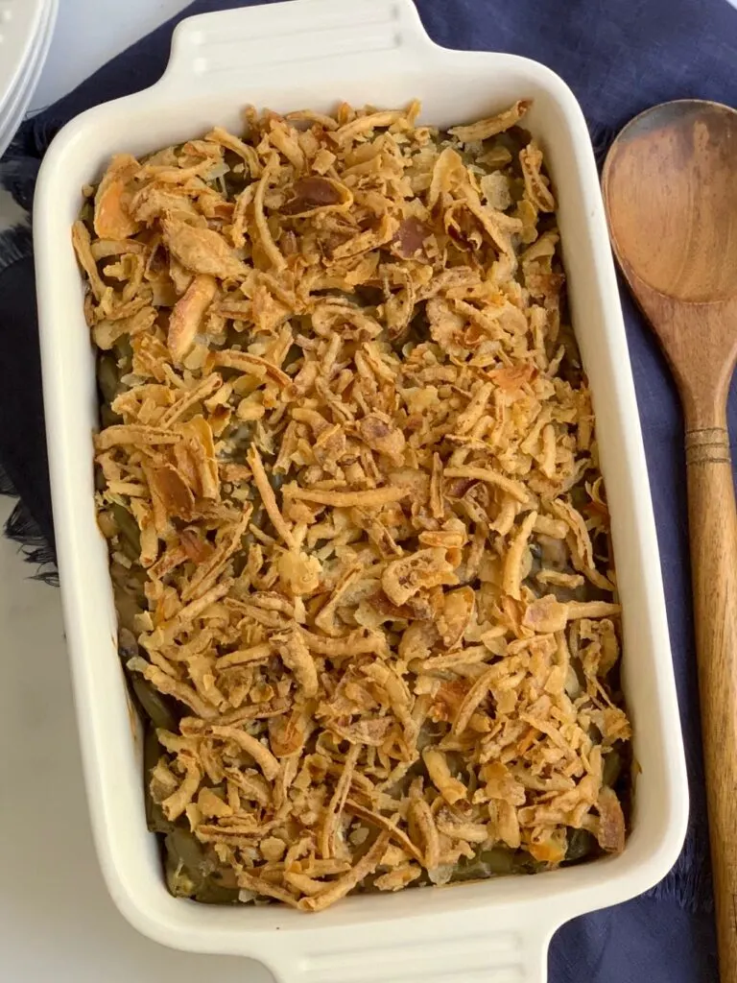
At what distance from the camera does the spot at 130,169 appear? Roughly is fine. It's 580mm away.
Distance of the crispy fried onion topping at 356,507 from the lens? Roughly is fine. Depth: 555mm.
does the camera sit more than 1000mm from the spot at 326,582 No
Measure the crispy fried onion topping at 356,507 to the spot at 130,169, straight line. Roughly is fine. I get 154mm.
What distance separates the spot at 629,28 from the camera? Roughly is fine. Estimated at 634mm.
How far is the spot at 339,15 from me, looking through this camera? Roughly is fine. 569mm from the camera.
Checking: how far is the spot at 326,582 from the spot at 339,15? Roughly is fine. About 207mm apart.
